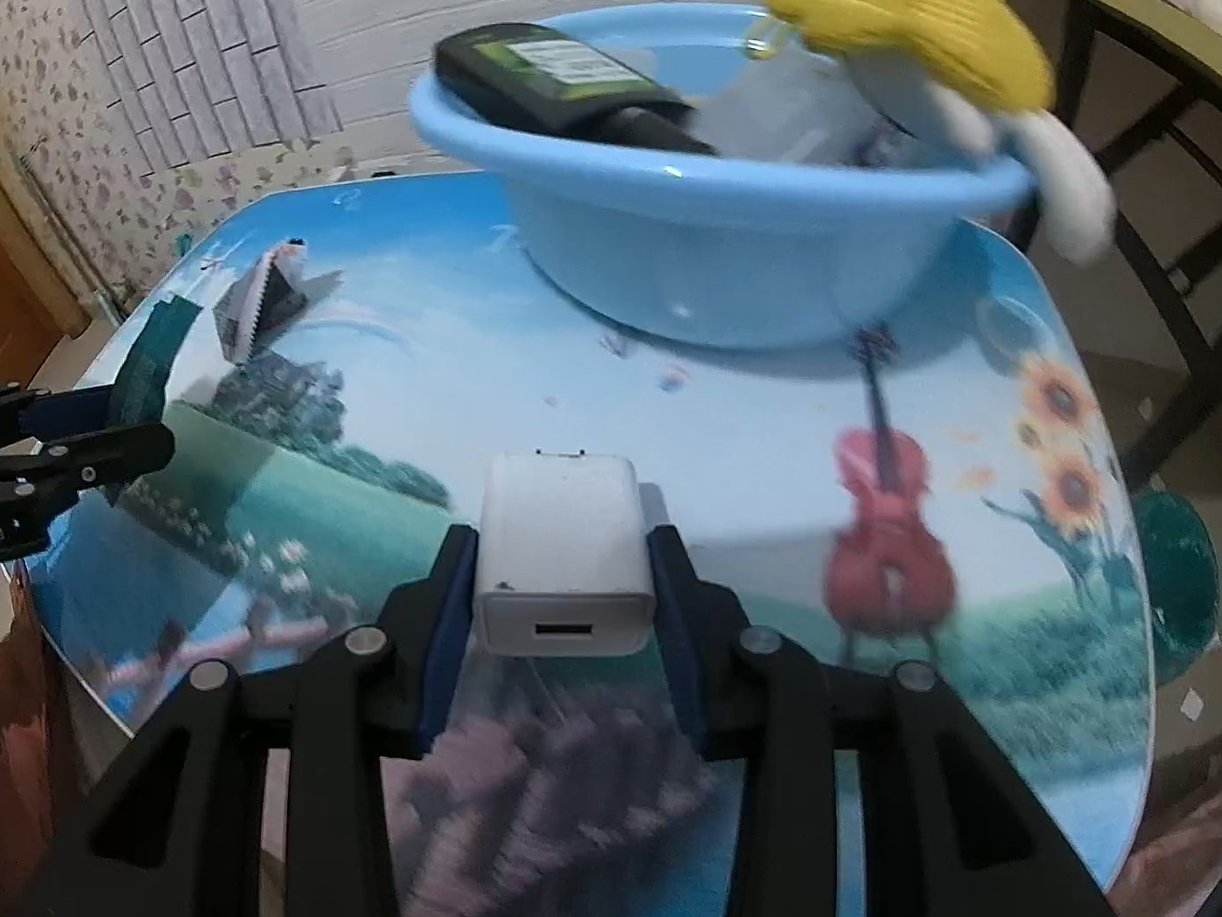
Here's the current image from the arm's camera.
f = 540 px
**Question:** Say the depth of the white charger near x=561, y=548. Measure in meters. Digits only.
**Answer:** 0.110

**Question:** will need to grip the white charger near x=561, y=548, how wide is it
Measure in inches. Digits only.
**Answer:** 1.4

